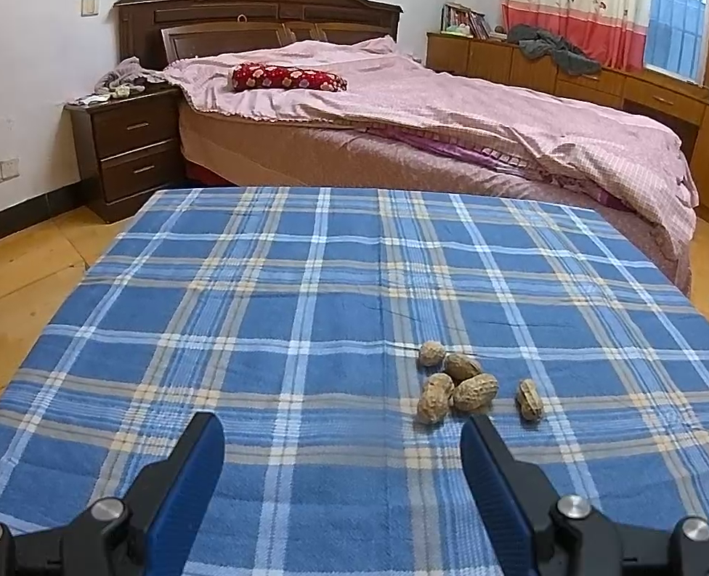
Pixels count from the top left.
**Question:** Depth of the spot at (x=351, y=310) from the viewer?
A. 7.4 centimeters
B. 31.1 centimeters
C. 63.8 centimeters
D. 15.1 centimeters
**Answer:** B

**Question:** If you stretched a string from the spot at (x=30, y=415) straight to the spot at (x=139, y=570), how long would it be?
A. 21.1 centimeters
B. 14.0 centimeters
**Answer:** A

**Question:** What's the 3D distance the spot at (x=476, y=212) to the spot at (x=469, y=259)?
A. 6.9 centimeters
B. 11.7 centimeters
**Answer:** B

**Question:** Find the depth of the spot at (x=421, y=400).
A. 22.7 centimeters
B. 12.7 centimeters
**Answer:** A

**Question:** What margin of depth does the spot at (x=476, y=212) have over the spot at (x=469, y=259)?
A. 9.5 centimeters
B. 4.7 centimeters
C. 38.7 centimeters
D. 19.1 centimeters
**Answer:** A

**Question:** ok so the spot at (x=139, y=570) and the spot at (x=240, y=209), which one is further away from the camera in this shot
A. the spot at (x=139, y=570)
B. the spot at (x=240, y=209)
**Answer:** B

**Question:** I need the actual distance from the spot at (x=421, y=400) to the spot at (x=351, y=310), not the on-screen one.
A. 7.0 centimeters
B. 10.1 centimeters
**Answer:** B

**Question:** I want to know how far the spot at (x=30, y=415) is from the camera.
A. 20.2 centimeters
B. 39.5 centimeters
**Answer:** A

